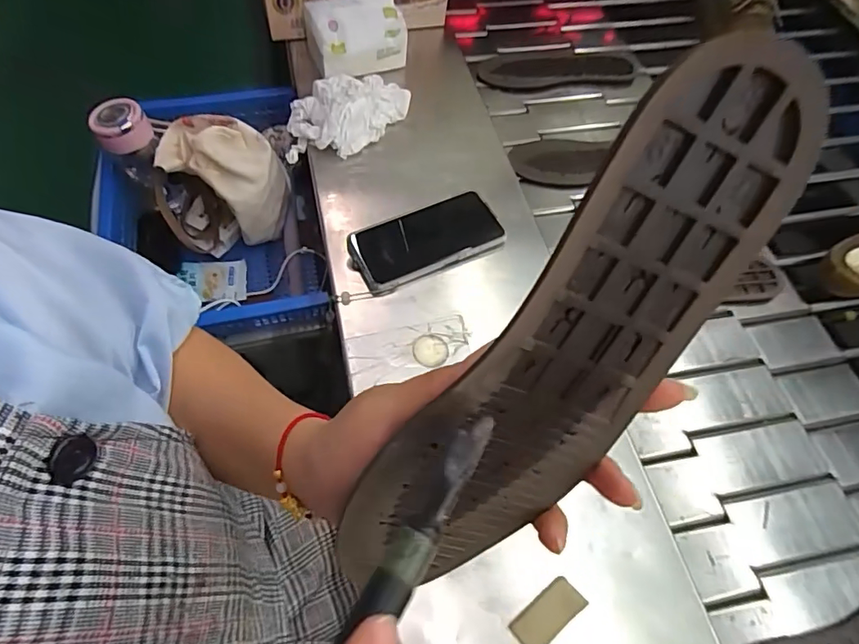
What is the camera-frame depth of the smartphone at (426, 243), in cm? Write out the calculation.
Edge pixels: (352, 268), (495, 215)
Real span across the view ≈ 16.9 cm
Apparent span = sqrt((495 - 352)^2 + (268 - 215)^2) = 153 px
Focal length ≈ 510 px
Depth = focal length * real span / apparent span = 510 * 16.9 / 153 = 56.3 cm
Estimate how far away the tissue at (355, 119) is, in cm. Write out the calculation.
Edge pixels: (288, 121), (408, 109)
Real span across the view ≈ 15.4 cm
Apparent span = sqrt((408 - 288)^2 + (121 - 109)^2) = 121 px
Depth = focal length * real span / apparent span = 510 * 15.4 / 121 = 64.9 cm
